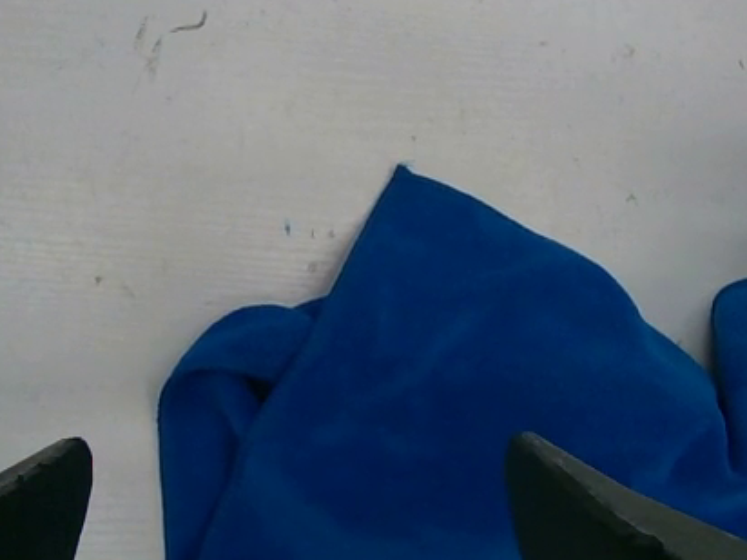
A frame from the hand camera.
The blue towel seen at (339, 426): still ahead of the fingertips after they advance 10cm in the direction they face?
No

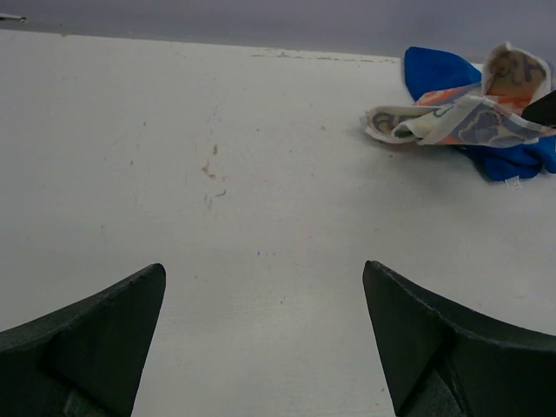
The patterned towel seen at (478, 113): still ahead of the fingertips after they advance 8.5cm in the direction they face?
Yes

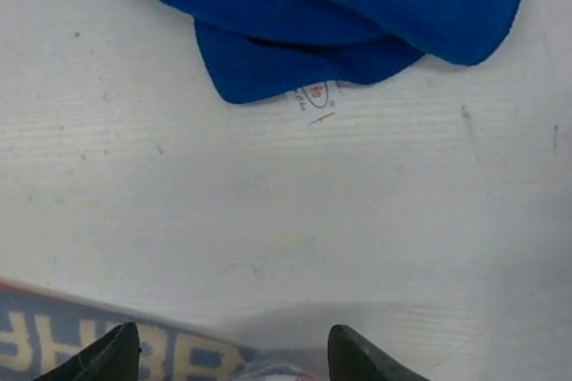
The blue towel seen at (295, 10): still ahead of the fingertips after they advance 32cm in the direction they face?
No

